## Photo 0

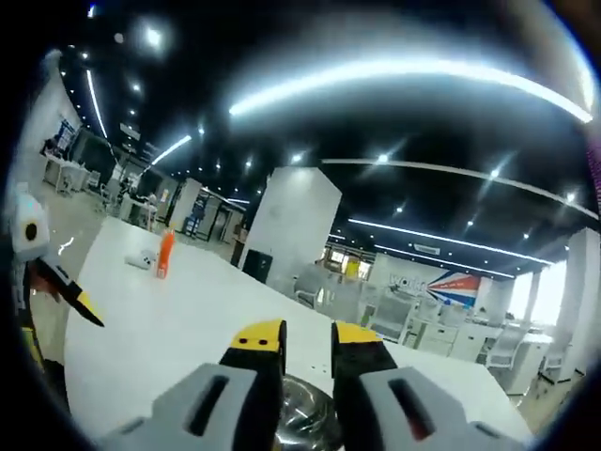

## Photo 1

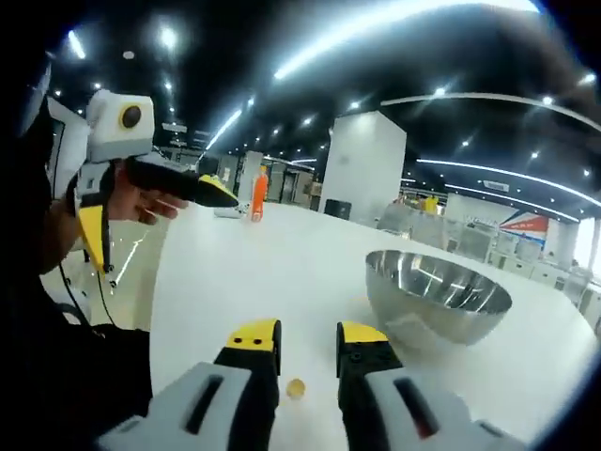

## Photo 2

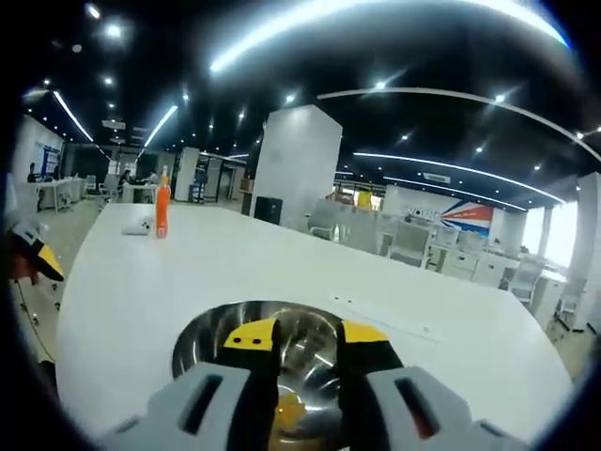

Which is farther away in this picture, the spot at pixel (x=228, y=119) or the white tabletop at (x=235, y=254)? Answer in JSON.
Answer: {"result": "spot at pixel (x=228, y=119)"}
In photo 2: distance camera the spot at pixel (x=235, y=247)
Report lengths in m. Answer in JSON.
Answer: {"result_m": 0.74}
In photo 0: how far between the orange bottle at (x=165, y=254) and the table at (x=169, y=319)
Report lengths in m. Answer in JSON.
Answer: {"result_m": 0.34}
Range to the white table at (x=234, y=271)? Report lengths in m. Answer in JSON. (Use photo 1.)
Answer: {"result_m": 0.33}
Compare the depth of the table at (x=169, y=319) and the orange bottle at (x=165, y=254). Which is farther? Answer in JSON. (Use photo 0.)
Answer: {"result": "orange bottle"}
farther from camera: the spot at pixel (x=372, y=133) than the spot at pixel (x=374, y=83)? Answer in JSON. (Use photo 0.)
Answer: {"result": true}
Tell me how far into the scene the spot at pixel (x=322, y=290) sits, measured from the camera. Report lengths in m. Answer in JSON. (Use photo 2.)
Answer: {"result_m": 0.51}
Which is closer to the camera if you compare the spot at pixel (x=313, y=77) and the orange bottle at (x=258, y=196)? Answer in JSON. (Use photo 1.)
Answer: {"result": "orange bottle at (x=258, y=196)"}
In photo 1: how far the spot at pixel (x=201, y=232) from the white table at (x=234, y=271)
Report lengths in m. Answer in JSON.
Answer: {"result_m": 0.26}
